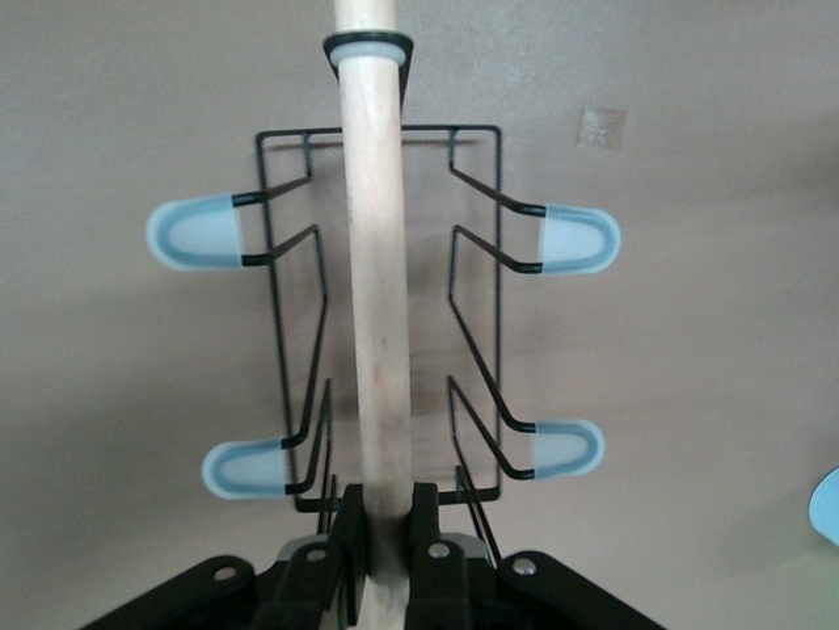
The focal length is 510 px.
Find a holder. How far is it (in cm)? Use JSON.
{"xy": [370, 53], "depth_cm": 11.4}
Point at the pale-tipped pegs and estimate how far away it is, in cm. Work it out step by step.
Position in the image: (197, 235)
Edge pixels: (189, 200), (197, 269)
Apparent size = sqrt((197 - 189)^2 + (269 - 200)^2) = 69 px
Actual size ≈ 1.9 cm
Distance = focal length * actual size / apparent size = 510 * 1.9 / 69 = 14.0 cm
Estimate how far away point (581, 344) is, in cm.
35.2
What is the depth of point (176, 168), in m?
0.30
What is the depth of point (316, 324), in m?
0.33
